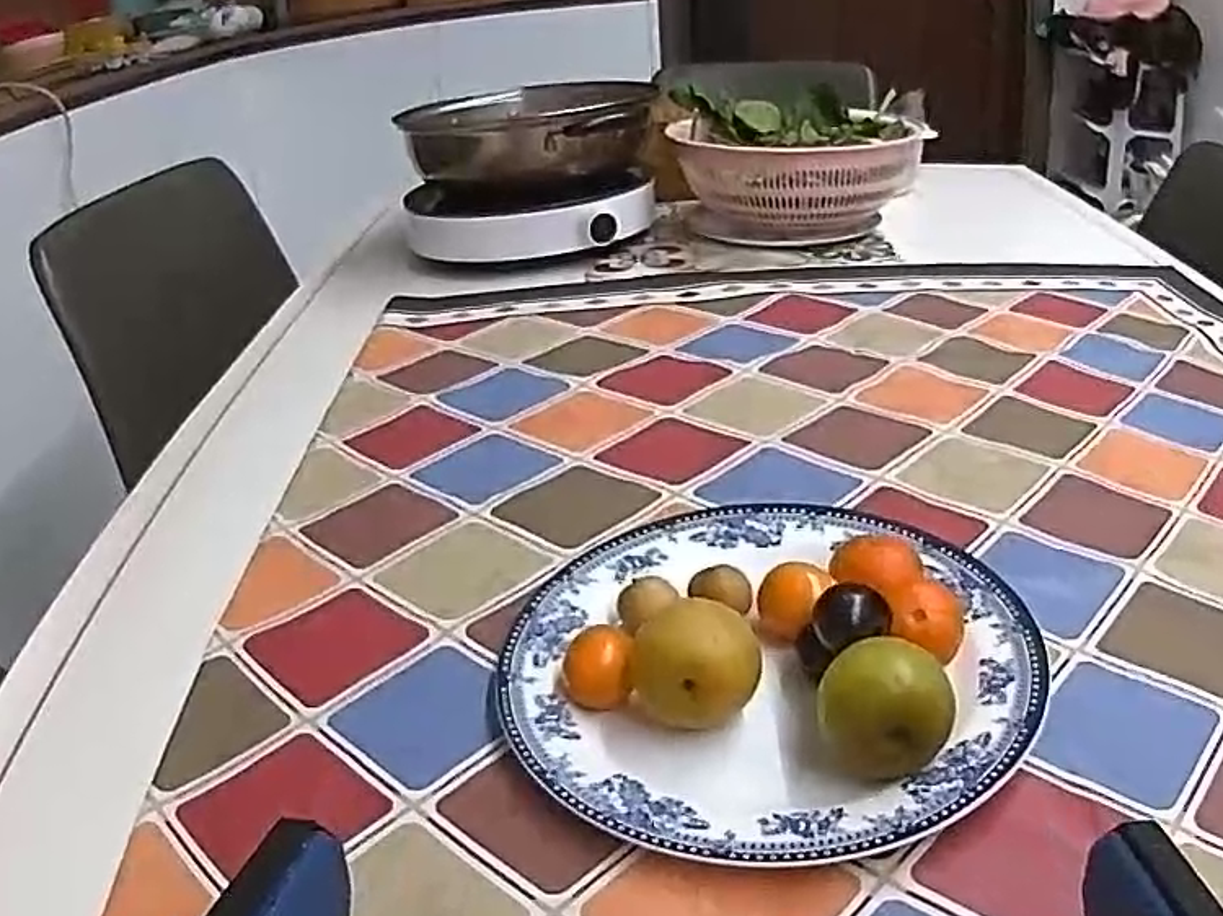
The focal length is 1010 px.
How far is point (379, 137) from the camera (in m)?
1.902
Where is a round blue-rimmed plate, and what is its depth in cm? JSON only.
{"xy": [759, 792], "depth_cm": 35.0}
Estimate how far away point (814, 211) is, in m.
0.880
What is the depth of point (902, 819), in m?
0.324
